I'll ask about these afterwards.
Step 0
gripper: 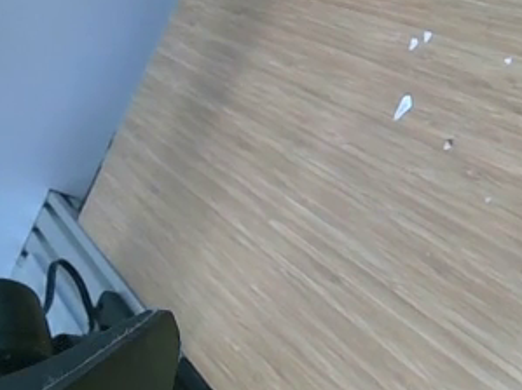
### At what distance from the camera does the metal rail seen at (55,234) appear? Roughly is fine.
0.74 m.

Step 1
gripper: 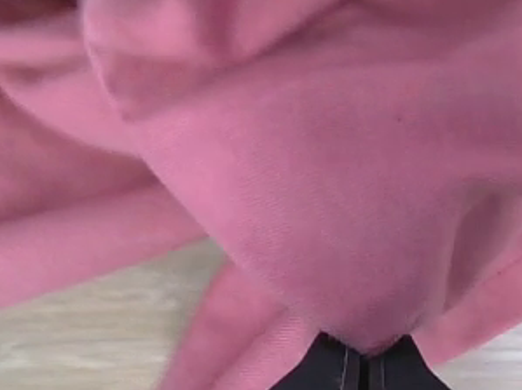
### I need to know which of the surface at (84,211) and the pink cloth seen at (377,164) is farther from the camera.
The surface at (84,211).

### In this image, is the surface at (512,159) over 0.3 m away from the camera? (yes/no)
No.

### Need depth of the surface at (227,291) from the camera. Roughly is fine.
0.23 m.

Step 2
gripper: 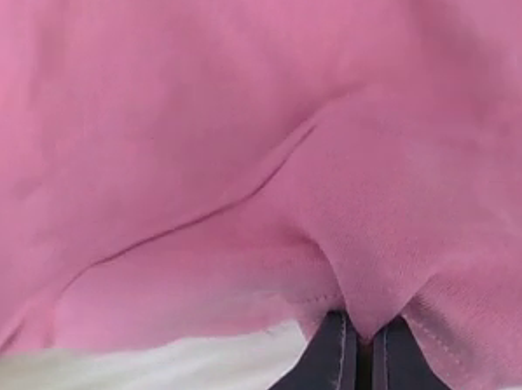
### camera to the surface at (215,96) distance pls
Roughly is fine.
0.31 m.

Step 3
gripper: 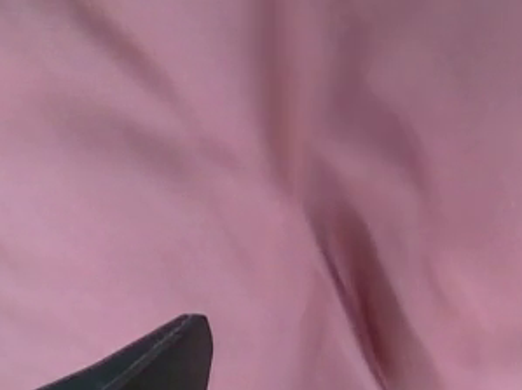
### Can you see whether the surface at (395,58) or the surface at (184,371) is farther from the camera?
The surface at (395,58).

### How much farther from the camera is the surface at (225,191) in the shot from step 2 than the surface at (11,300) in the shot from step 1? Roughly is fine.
0.11 m.

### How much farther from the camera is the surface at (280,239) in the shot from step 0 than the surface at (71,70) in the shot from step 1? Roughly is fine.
0.27 m.

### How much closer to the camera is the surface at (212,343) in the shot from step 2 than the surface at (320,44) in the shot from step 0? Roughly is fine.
0.16 m.

